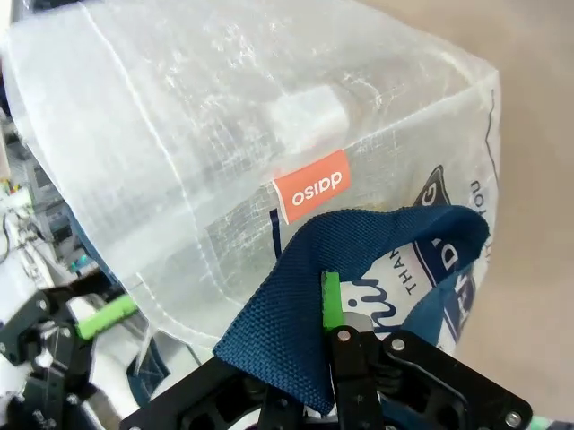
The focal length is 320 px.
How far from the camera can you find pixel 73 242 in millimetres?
2234

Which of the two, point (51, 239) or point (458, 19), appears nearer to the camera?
point (458, 19)

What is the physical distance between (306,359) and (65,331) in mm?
111

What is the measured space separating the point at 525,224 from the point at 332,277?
0.279 metres

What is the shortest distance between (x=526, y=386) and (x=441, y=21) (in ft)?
1.603

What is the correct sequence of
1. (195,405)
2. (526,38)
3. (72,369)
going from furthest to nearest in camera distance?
(526,38) → (72,369) → (195,405)

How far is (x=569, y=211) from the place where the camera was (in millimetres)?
245

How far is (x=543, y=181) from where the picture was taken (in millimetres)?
252

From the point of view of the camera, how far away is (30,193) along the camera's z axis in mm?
1805

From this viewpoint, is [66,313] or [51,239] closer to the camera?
[66,313]

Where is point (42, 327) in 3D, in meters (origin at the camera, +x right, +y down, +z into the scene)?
(-0.121, 0.052, 0.122)

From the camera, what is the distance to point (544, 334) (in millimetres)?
302

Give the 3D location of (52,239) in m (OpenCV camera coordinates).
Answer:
(-1.794, 0.138, 2.022)

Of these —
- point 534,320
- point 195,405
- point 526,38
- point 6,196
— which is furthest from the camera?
point 6,196

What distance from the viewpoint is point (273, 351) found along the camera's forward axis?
0.288ft

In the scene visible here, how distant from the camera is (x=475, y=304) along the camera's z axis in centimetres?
34.0

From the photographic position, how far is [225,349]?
9.0 centimetres

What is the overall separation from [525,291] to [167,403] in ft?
1.260

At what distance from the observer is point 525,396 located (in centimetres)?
34.6

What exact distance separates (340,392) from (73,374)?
125mm

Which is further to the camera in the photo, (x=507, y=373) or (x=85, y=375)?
(x=507, y=373)

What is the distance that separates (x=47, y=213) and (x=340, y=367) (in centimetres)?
259.7

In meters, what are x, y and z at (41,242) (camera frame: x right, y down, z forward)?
(-1.856, 0.157, 1.955)
